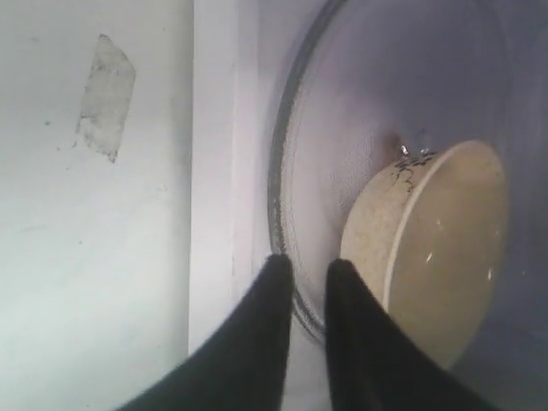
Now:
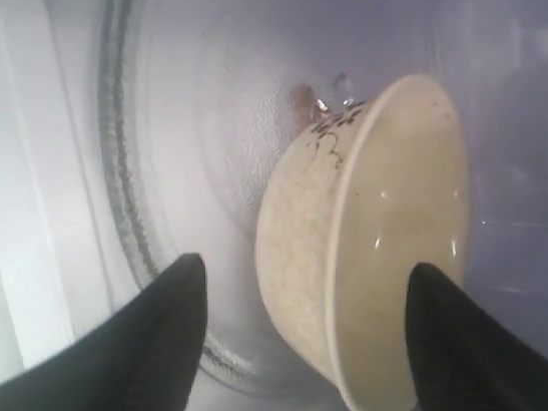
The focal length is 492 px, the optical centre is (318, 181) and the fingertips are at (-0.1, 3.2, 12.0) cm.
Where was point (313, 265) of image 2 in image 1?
[382, 250]
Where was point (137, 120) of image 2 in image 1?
[291, 140]
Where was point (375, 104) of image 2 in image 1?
[442, 155]
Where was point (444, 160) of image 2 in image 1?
[491, 207]
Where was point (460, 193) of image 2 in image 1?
[500, 233]
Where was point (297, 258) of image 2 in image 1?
[372, 243]
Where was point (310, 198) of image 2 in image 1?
[387, 208]
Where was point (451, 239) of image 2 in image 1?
[488, 268]
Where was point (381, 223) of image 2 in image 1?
[434, 243]
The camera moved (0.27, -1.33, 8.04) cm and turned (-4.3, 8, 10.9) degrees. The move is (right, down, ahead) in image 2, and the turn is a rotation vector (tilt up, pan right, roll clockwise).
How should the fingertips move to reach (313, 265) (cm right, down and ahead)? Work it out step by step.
Match in image 1: (382, 250)
Lens distortion: small
Corrected for the turn = (382, 250) rotated by (4.3, -8, -10.9) degrees = (321, 206)
Shift in y = 206 - 265 = -59 px
Pixels from centre = 206 - 181 = 25 px
Depth = (focal length * move down - pixels from centre * move ahead) / shift = (492 * (-1.33) - 25 * 8.04) / (-59) = (-654.36 - 201) / (-59) = -855.36 / (-59) = 14.5 cm
Right of the camera = (x - centre x) * depth / focal length = (313 - 318) * 14.5 / 492 = -0.1 cm
Down from the camera = (y - centre y) * depth / focal length = (265 - 181) * 14.5 / 492 = 2.5 cm
From the fingertips = (right, down, depth) - fingertips = (-0.1, 2.5, 14.5) - (-0.1, 3.2, 12.0) = (0.0, -0.7, 2.5) cm
Between the fingers? no
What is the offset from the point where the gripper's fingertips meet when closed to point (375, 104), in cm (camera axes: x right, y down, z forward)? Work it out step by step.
Match in image 1: (442, 155)
Lens distortion: small, but there's too little parallax to triangulate reliably
Depth by eye: about 15.4 cm
Right of the camera = (x - centre x) * depth / focal length = (375 - 318) * 15.4 / 492 = 1.8 cm
Down from the camera = (y - centre y) * depth / focal length = (104 - 181) * 15.4 / 492 = -2.4 cm
From the fingertips = (right, down, depth) - fingertips = (1.8, -2.4, 15.4) - (-0.1, 3.2, 12.0) = (1.9, -5.6, 3.4) cm
Between the fingers? no
